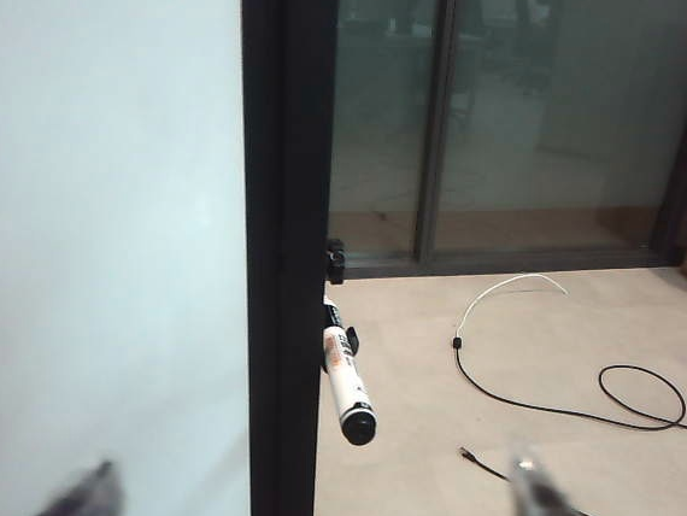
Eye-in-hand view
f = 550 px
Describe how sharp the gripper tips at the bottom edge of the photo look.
Blurry and out of focus.
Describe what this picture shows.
A white marker with a black end is held at the dark edge of a white panel, with cables lying on a beige floor in front of dark-framed glass panels.
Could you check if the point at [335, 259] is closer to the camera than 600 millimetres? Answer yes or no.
yes
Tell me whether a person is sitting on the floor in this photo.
No, nobody is sitting there.
